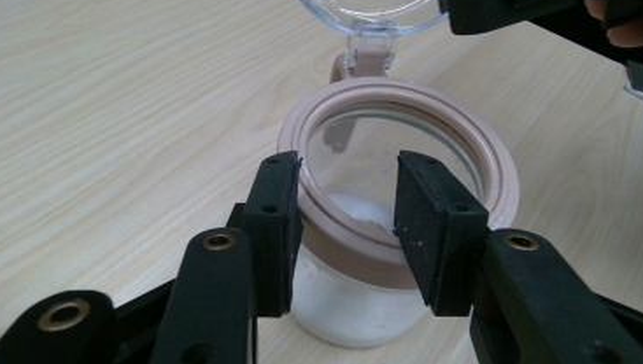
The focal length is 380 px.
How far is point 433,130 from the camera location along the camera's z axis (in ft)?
0.46

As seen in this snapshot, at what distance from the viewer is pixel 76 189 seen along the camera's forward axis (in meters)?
0.21

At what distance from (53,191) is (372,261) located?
193 mm

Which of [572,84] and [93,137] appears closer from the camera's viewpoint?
[93,137]

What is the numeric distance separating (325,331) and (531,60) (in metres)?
0.31

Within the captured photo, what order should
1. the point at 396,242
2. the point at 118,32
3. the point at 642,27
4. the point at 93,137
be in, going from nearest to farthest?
1. the point at 396,242
2. the point at 642,27
3. the point at 93,137
4. the point at 118,32

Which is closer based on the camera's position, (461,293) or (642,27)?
(461,293)

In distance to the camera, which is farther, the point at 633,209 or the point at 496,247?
the point at 633,209

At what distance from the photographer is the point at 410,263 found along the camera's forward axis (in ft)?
0.31

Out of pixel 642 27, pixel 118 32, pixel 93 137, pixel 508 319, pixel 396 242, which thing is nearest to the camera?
pixel 508 319

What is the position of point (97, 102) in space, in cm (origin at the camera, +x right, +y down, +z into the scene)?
(-14.9, -5.3, 25.1)

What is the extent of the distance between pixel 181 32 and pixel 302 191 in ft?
0.85

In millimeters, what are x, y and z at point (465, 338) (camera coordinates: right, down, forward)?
(70, 76, 183)

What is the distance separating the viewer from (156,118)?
0.815 feet

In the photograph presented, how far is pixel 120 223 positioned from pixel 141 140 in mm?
59

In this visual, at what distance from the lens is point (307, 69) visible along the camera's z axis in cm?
29.7

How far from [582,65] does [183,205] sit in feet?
1.18

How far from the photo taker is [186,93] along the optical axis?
0.872ft

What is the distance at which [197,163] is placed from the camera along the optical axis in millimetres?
230

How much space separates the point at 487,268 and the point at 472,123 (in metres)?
0.07

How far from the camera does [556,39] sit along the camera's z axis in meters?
0.37

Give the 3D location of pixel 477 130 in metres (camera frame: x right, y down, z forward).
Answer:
(0.054, -0.018, 0.132)

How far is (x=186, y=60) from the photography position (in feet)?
0.94
